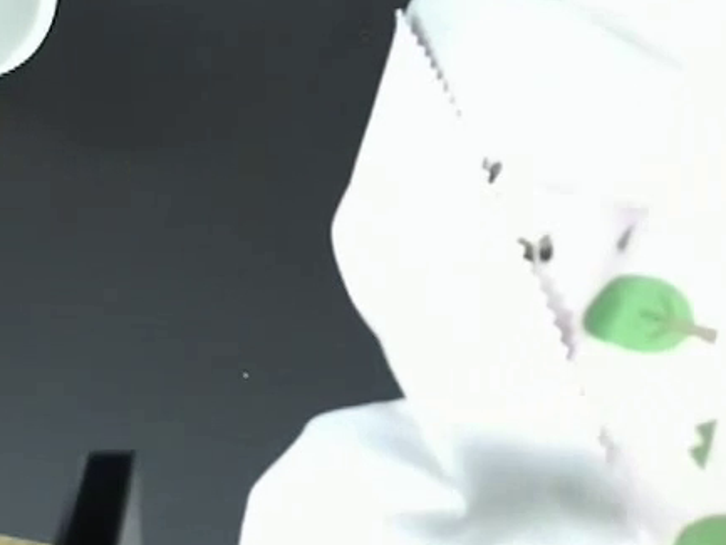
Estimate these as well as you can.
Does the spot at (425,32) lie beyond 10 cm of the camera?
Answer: yes
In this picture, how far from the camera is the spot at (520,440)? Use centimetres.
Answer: approximately 20.7 cm
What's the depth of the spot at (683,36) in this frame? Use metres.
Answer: approximately 0.215 m
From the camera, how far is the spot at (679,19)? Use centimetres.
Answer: approximately 21.8 cm
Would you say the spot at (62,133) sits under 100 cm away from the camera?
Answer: yes
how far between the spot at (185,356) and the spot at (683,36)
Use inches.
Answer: approximately 14.0 in
